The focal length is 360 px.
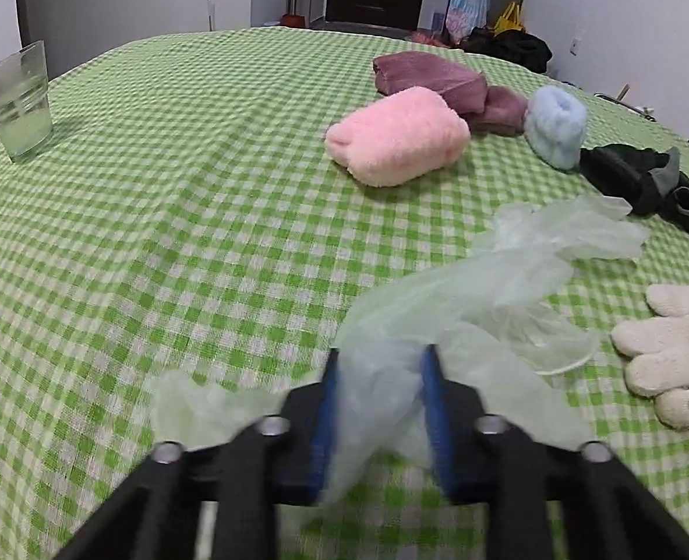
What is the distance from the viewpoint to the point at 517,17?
6.538 feet

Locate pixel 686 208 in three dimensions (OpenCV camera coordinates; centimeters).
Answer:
(31.4, -6.4, 21.1)

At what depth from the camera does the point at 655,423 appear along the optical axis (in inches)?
4.58

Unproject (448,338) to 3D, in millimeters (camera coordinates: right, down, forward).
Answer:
(41, 23, 137)

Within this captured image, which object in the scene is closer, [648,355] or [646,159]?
[648,355]

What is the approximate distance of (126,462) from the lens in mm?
103

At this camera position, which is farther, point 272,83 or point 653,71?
point 653,71

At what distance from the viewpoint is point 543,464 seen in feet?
0.194

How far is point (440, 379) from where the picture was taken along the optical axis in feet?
0.329

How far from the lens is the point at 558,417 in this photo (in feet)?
0.370

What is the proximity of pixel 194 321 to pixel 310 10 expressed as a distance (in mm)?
4384

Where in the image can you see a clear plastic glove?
(378, 413)

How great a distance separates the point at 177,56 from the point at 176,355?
46.0cm

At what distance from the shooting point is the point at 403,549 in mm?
94

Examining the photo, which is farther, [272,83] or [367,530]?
[272,83]

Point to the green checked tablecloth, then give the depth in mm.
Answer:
(180, 226), 180 mm

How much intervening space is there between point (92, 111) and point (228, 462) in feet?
1.320

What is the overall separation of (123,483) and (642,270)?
0.288m

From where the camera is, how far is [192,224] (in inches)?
7.18
